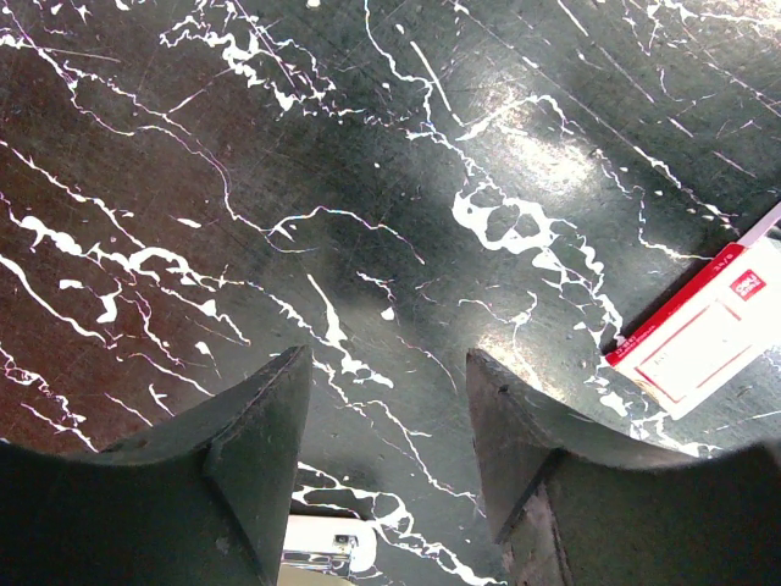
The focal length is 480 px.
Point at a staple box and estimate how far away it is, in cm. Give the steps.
Pixel: (708, 336)
Opposite edges: (679, 291), (746, 364)
Apparent size = sqrt((746 - 679)**2 + (364 - 291)**2) = 99 px
True size ~ 4.0 cm
Depth = focal length * true size / apparent size = 480 * 4.0 / 99 = 19.4 cm
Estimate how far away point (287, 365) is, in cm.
12.5
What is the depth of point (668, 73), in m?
0.173
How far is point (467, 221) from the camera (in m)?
0.196
